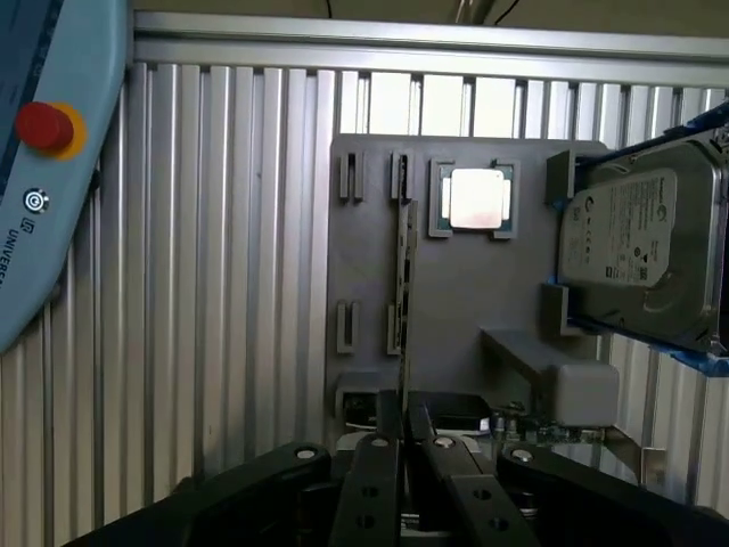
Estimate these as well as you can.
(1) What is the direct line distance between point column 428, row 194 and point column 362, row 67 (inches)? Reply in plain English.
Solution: In the real scene, point column 428, row 194 and point column 362, row 67 are separated by 4.2 in, point to point.
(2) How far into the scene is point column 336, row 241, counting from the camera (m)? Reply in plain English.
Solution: In this image, the depth of point column 336, row 241 is roughly 0.341 m.
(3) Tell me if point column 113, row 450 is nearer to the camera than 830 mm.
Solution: yes
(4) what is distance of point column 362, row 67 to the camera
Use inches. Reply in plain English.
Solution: Point column 362, row 67 sits 13.2 in from the camera.
